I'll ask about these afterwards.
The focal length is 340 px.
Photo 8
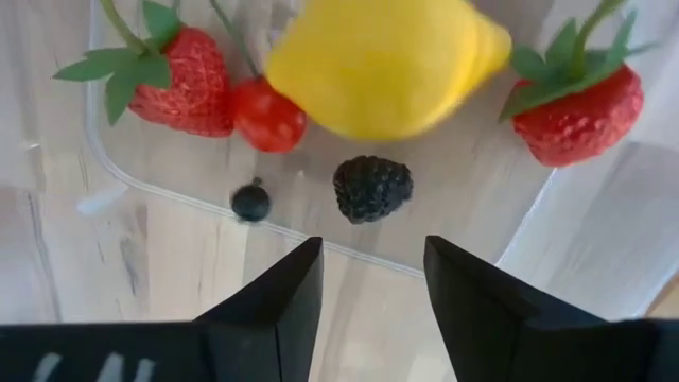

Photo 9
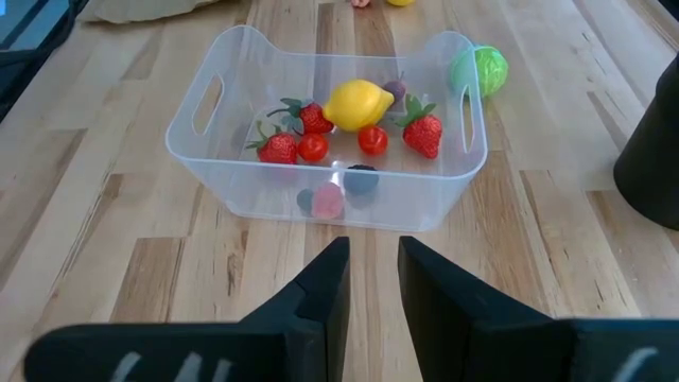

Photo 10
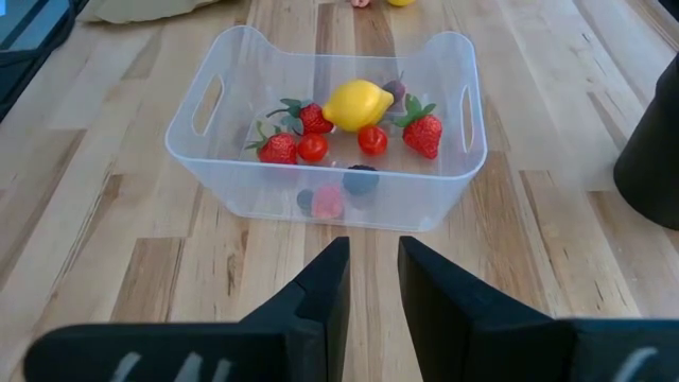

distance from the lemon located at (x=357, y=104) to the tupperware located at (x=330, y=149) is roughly 5 centimeters
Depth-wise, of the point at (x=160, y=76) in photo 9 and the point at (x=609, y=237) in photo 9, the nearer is the point at (x=609, y=237) in photo 9.
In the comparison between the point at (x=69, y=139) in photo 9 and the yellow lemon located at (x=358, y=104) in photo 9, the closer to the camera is the yellow lemon located at (x=358, y=104) in photo 9.
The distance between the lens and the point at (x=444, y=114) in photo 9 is 32 centimeters.
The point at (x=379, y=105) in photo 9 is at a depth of 28 centimeters.
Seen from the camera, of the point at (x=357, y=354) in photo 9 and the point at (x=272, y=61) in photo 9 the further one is the point at (x=272, y=61) in photo 9.
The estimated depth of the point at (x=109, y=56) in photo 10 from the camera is 39 centimeters.
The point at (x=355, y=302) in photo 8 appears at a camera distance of 16 centimeters.
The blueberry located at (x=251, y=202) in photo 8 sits 14 centimeters from the camera.
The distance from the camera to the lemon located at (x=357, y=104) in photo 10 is 28 centimeters.
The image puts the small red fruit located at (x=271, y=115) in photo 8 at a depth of 11 centimeters.
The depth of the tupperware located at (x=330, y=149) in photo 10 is 31 centimeters.
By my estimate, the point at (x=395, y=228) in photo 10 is 26 centimeters from the camera.
